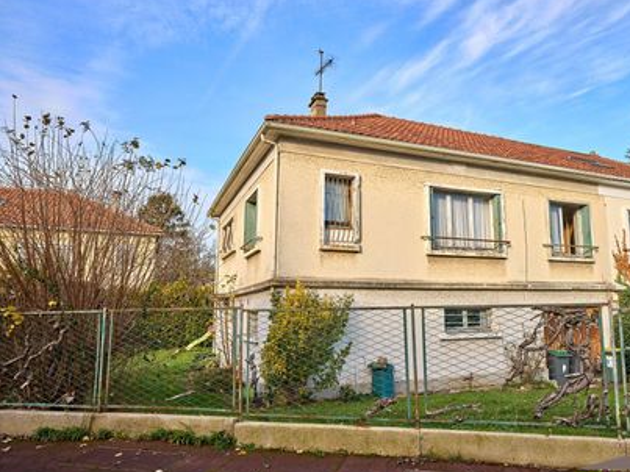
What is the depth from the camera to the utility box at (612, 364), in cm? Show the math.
Edge pixels: (612, 350), (612, 383)
Physical size across the view: about 35.9 cm
Size in pixels = 383 - 350 = 33 px
Focal length: about 450 px
Distance from the camera = focal length * physical size / size in pixels = 450 * 35.9 / 33 = 489.5 cm
